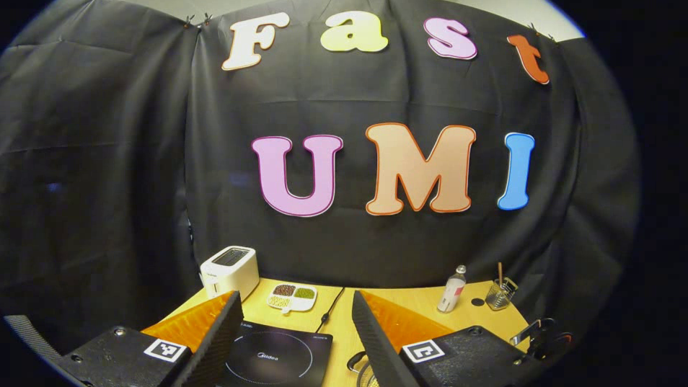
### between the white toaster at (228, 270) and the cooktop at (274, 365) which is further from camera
The white toaster.

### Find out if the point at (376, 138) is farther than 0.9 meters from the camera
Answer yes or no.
No.

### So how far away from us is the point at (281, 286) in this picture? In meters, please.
~0.735 meters.

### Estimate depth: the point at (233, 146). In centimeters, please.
~69.6 centimeters.

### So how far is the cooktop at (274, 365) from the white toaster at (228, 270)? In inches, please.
~13.6 inches.

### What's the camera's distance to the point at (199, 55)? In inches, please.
~25.2 inches.

